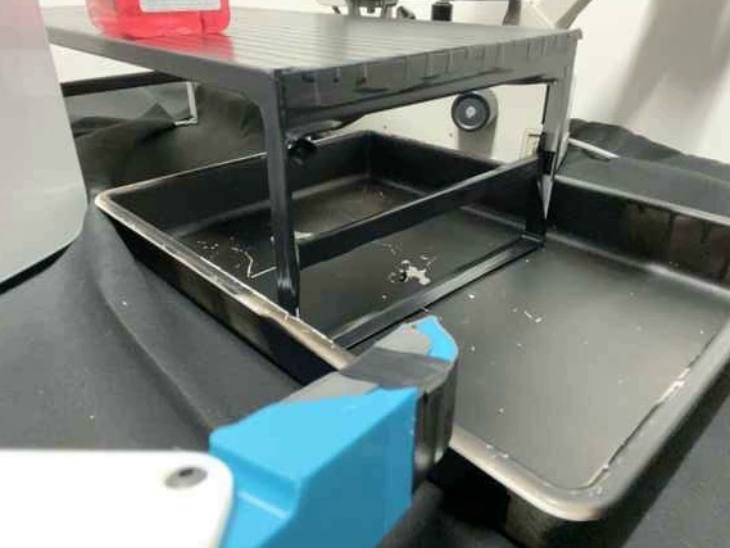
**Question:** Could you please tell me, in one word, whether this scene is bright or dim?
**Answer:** Bright

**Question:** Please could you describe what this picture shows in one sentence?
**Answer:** A black stand with a container of red liquid on top is standing in a worn black tray on dark cloth, with part of a gripper in the foreground.

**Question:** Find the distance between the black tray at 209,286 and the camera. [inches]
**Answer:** I'd estimate 12.1 in.

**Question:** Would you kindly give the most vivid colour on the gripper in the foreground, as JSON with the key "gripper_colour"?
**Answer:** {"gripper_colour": "blue"}

